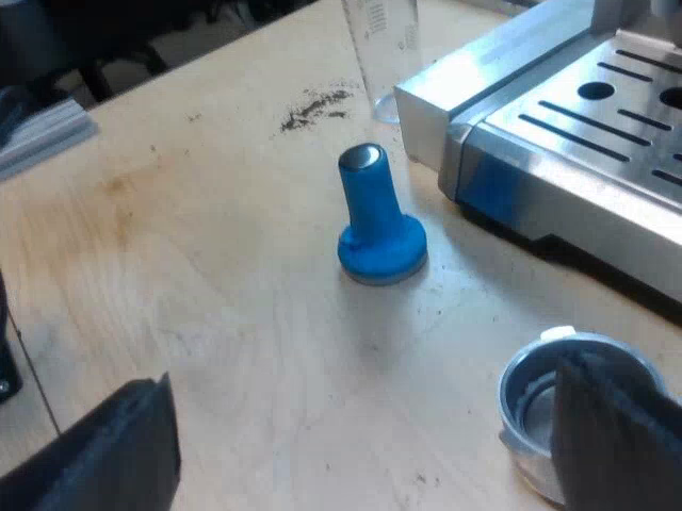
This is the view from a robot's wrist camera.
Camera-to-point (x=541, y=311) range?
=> Approximately 0.324 m.
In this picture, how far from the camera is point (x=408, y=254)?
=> Roughly 0.352 m.
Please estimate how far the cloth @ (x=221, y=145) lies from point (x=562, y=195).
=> I can't spot any cloth.
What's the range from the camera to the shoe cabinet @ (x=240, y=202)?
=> I can't tell, because I don't see any shoe cabinet.
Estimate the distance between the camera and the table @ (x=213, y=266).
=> About 0.401 m from the camera.
